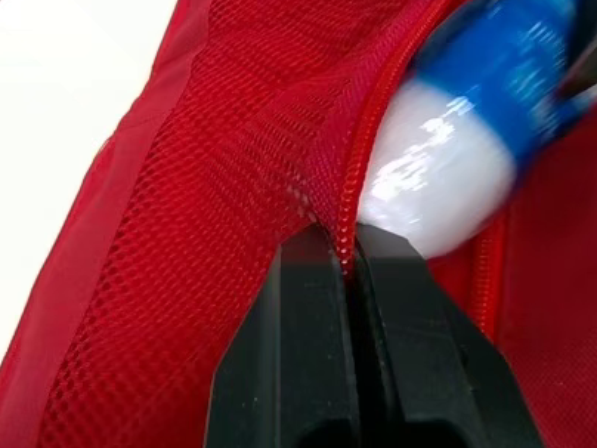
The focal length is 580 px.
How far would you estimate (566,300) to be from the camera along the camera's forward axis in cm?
11.4

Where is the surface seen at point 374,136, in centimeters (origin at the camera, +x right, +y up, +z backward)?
(1.3, 1.5, -9.7)

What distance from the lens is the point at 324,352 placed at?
6.4 cm

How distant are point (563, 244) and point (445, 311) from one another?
5.9 centimetres

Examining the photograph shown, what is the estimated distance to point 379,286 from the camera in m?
0.071

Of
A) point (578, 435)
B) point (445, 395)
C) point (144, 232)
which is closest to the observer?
point (445, 395)

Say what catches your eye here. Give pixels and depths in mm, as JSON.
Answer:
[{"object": "red pouch", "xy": [253, 53], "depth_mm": 161}]

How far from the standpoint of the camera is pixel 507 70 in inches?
4.21

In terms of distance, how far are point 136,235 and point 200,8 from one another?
0.092m

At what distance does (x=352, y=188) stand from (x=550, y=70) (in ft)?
0.163

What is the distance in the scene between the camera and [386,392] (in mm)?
62

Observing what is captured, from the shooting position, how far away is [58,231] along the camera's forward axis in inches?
7.38

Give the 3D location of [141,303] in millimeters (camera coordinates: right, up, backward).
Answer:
(-33, -17, -123)

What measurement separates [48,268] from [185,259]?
0.181ft

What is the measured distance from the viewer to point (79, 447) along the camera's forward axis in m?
0.112

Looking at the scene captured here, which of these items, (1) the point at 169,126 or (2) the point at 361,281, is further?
(1) the point at 169,126

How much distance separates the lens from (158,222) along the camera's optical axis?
13.4 cm

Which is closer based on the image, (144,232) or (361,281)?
(361,281)
